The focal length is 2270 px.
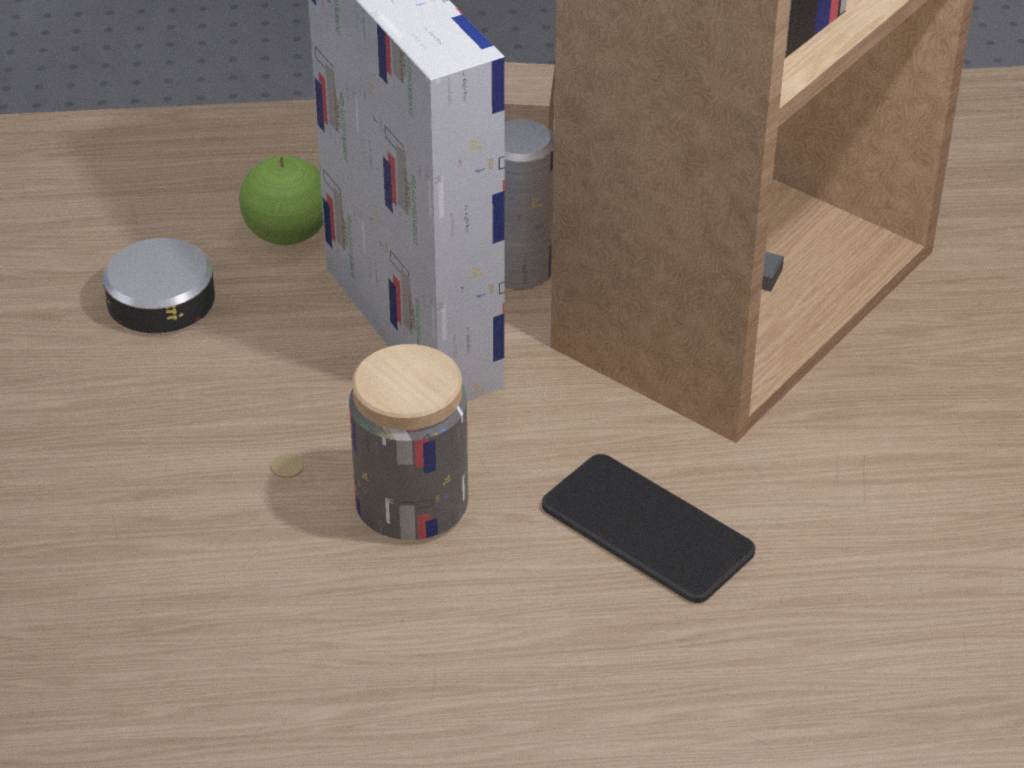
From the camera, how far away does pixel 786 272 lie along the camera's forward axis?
179.7cm

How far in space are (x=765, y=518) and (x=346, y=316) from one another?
1.249ft

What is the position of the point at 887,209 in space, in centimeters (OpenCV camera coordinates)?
(30.2, -14.0, 182.4)

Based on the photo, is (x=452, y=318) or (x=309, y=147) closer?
(x=452, y=318)

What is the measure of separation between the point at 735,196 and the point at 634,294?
0.490 ft

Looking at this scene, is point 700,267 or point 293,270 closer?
point 700,267

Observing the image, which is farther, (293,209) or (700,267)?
(293,209)

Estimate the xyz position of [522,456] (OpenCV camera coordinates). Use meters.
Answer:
(0.008, 0.053, 1.663)

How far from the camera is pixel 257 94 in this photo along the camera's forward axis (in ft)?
10.31

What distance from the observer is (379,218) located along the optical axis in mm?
1672

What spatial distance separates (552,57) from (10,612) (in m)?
1.82

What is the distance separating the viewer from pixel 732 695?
58.90 inches

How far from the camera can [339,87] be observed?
1.65 meters

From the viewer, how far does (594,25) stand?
1.53 m

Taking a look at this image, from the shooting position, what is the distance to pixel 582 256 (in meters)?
1.67

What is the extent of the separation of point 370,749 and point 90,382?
419mm

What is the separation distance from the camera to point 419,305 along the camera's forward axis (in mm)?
1658
